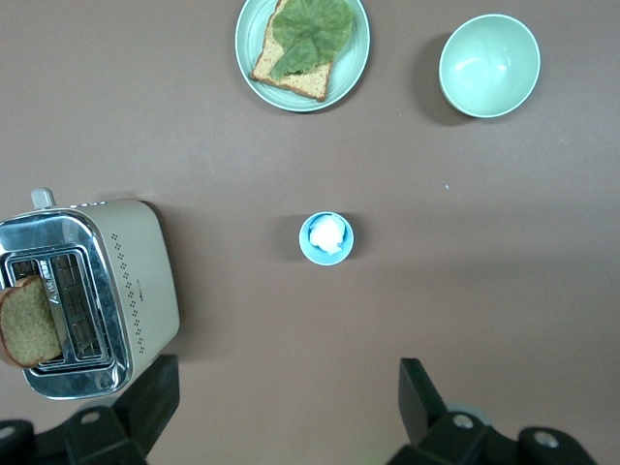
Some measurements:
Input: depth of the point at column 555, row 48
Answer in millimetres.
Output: About 552 mm from the camera.
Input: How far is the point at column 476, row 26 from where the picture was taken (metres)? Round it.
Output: Depth: 0.52 m.
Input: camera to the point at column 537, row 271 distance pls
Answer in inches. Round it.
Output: Around 24 in.
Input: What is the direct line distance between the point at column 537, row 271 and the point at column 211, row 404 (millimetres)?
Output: About 606 mm, straight-line.
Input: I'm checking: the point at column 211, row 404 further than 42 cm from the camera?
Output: yes
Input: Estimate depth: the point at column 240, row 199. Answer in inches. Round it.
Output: It's roughly 24 in from the lens.
